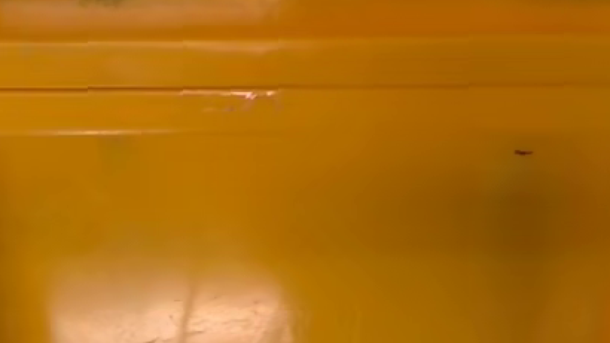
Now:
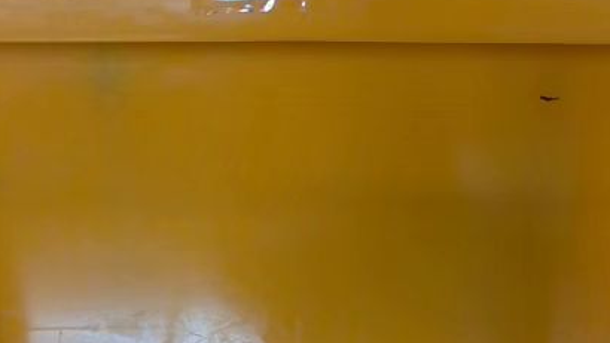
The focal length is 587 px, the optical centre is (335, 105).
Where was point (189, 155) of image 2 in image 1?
[189, 198]
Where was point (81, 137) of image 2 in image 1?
[94, 182]
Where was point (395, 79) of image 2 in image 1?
[373, 134]
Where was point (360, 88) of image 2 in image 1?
[341, 141]
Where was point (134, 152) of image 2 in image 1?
[141, 195]
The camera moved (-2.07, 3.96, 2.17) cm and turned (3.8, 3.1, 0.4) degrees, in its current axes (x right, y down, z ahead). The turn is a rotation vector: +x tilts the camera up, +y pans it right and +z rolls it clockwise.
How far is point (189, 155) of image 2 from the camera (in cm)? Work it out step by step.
Same point in image 1: (189, 198)
Lens distortion: small
Corrected for the turn = (189, 198) rotated by (-3.8, -3.1, -0.4) degrees = (153, 241)
Disparity in y = 241 - 155 = 86 px
Pixels from centre = 241 - 105 = 136 px
Depth = (focal length * move down - pixels from centre * move ahead) / disparity = (587 * 3.96 - 136 * 2.17) / 86 = (2324.52 - 295.12) / 86 = 2029.4 / 86 = 23.6 cm
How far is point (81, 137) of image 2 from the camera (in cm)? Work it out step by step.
Same point in image 1: (94, 182)
Lens distortion: small
Corrected for the turn = (94, 182) rotated by (-3.8, -3.1, -0.4) degrees = (54, 226)
Disparity in y = 226 - 137 = 89 px
Pixels from centre = 226 - 105 = 121 px
Depth = (focal length * move down - pixels from centre * move ahead) / disparity = (587 * 3.96 - 121 * 2.17) / 89 = (2324.52 - 262.57) / 89 = 2061.95 / 89 = 23.2 cm
